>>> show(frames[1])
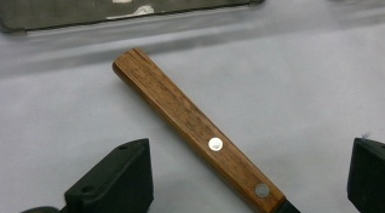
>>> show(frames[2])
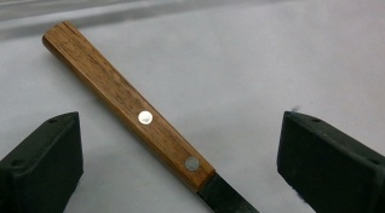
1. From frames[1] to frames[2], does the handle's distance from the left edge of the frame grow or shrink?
Shrink.
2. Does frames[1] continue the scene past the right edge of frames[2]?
No.
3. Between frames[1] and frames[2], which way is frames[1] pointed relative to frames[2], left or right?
Left.
